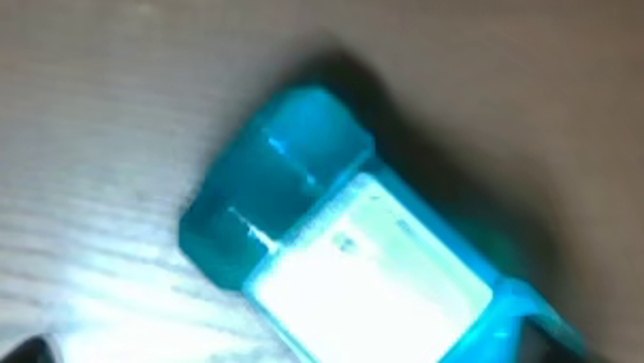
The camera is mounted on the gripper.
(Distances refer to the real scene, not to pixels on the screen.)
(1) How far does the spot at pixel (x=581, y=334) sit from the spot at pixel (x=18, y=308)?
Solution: 22.7 cm
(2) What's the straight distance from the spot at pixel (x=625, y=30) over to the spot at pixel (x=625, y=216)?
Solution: 7.1 cm
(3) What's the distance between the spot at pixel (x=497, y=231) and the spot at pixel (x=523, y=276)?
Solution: 2.1 cm
